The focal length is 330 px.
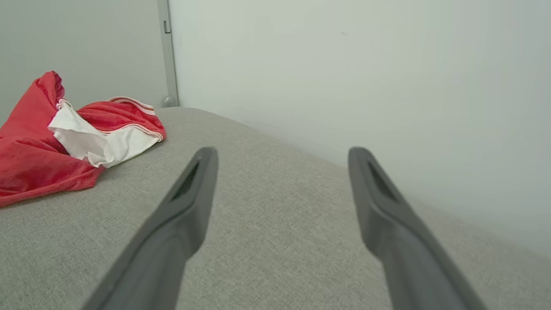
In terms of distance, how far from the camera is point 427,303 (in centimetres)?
6.2

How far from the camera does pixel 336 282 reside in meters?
0.290

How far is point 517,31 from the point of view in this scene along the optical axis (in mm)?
418

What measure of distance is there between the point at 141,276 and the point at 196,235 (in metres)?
0.020

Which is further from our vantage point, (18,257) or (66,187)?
(66,187)

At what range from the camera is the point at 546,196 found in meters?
0.459

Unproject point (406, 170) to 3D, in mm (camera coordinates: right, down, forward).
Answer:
(236, 26, 589)

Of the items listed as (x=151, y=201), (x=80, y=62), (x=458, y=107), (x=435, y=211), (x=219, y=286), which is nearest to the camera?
(x=219, y=286)

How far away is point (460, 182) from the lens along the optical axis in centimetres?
53.3

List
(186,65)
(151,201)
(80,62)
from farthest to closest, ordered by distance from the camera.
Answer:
(186,65) → (80,62) → (151,201)

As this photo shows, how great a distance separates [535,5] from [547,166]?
219 millimetres

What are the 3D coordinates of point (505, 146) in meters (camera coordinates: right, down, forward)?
(0.340, -0.013, 0.473)

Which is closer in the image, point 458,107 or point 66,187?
point 66,187

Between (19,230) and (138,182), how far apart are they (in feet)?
0.413

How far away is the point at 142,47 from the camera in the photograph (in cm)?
88.7

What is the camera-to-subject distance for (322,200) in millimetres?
396

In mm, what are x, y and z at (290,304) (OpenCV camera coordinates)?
(12, 120, 268)

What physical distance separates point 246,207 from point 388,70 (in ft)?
1.160

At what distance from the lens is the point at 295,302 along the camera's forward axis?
0.885 feet

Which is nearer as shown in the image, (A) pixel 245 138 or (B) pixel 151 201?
(B) pixel 151 201

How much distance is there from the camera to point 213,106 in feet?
2.993

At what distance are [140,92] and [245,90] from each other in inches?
13.31

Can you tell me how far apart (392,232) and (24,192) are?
416mm
